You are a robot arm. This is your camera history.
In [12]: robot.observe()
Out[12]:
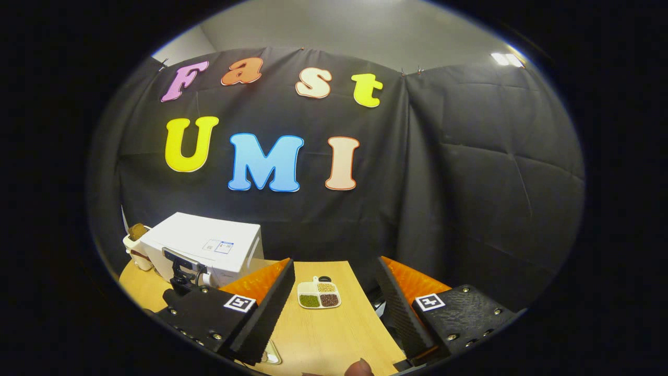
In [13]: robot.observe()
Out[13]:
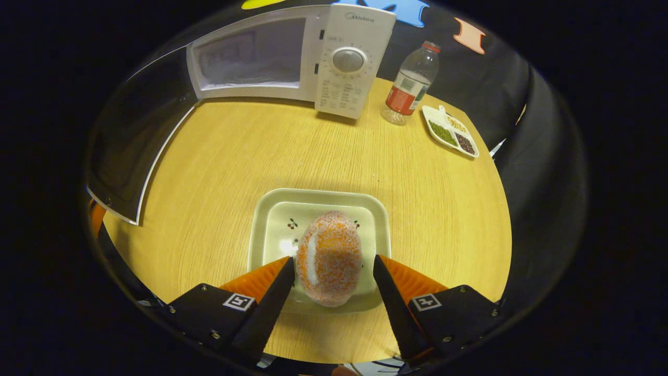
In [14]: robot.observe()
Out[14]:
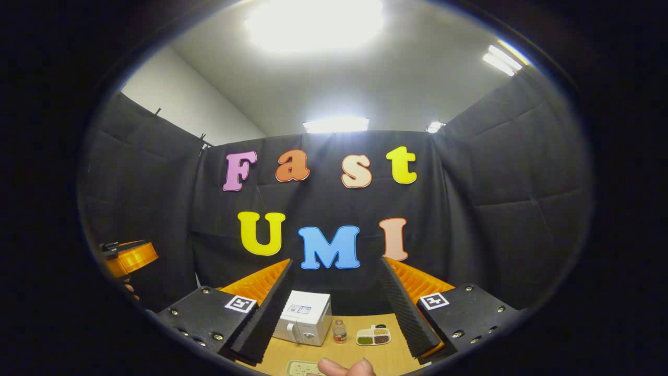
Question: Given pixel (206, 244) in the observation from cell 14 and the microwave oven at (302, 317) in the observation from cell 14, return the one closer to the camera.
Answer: the microwave oven at (302, 317) in the observation from cell 14

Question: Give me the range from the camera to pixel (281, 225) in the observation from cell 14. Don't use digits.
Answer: ninety centimetres

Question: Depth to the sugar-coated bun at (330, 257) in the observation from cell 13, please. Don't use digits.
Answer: thirteen centimetres

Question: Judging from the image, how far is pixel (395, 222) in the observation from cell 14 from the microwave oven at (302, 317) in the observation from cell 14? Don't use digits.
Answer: seventy-two centimetres

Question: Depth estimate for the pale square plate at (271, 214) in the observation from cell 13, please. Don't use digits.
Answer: seventeen centimetres

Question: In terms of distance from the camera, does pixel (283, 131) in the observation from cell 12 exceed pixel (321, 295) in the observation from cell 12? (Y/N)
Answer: Y

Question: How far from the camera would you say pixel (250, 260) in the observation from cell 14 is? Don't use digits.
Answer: eighty-four centimetres

